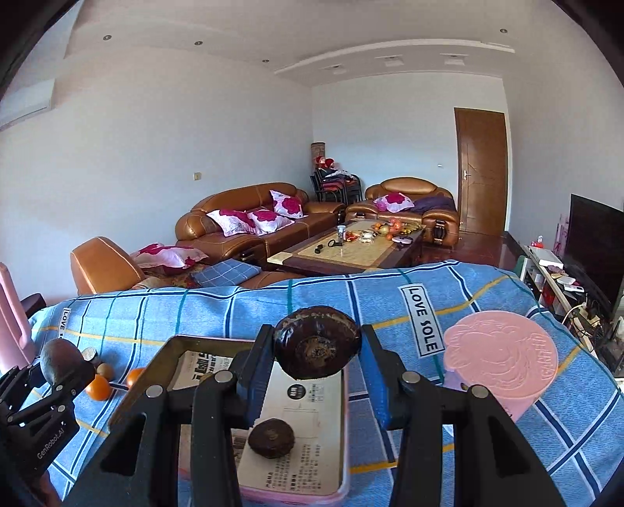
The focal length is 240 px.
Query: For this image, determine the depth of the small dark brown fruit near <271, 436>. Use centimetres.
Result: About 15.0 cm.
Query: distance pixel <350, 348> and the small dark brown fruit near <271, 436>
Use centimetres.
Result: About 11.3 cm.
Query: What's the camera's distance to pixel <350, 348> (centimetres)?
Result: About 10.7 cm.
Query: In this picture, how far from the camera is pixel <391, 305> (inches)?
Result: About 10.8 in.
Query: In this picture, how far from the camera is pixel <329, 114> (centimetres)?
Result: About 377.8 cm.
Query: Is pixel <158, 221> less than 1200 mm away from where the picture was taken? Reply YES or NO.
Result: NO.
